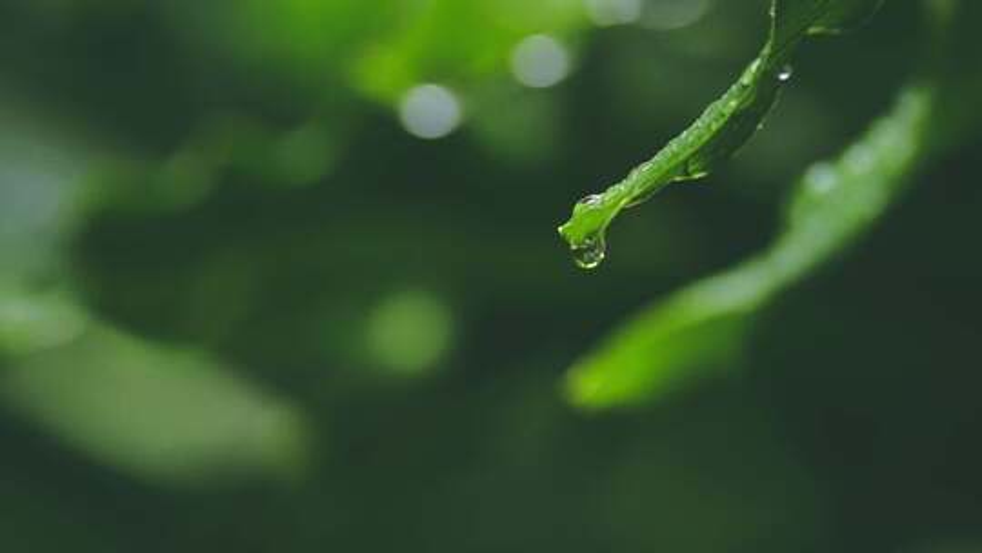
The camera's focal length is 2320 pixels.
- Tell me how far into the scene the blurred leaf shape near (761, 277) sits, measured from the camera.
A: 39 centimeters
B: 13 centimeters
C: 22 centimeters
- C
- How far do you reckon the blurred leaf shape near (761, 277) is from point (30, 357)?
A: 14 centimeters
B: 9 centimeters
C: 41 centimeters
D: 24 centimeters
- B
- Which of point (213, 195) or point (88, 64) is the shorter distance from the camera?
A: point (213, 195)
B: point (88, 64)
- A
- If I'm looking through this camera, how far away is point (30, 357)?
A: 13 centimeters
B: 26 centimeters
- B
- Is point (382, 57) more distant from the camera than 60 centimeters?
A: Yes
B: No
- B
- Based on this photo, what's the distance between point (88, 64) and point (213, 195)?
A: 5 centimeters
B: 3 centimeters
- A
